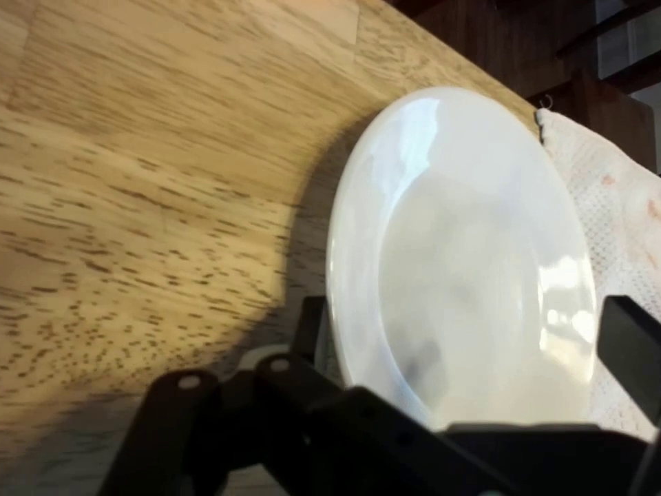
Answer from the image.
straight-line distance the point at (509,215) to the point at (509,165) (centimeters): 2.3
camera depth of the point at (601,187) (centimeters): 28.9
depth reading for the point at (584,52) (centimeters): 210.7
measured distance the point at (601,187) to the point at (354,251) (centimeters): 20.1
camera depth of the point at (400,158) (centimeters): 18.9
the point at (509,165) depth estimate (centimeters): 22.4
